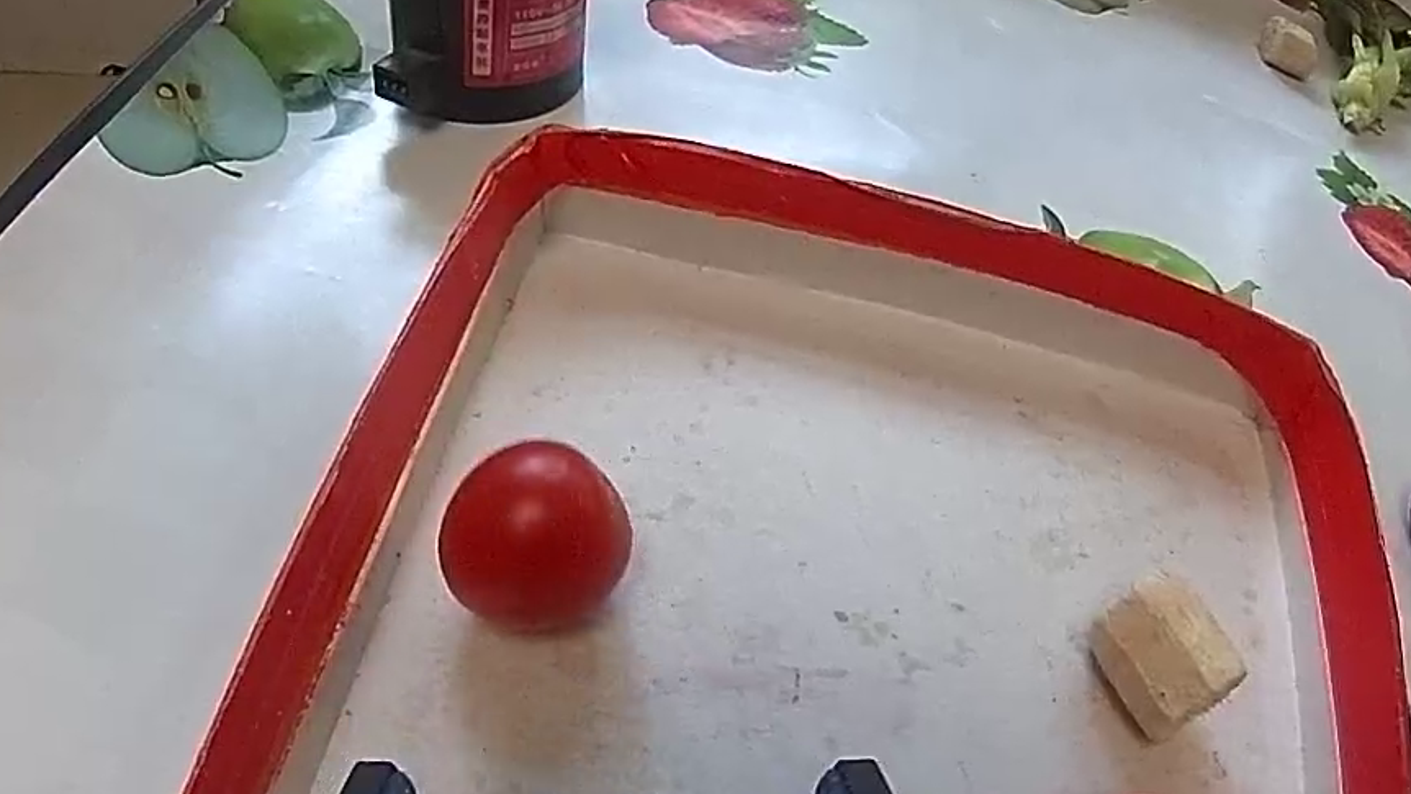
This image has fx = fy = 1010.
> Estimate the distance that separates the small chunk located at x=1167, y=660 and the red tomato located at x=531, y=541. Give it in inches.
approximately 4.6 in
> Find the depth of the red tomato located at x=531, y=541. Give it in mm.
approximately 163 mm
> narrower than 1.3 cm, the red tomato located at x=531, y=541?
no
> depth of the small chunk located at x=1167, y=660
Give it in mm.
approximately 163 mm
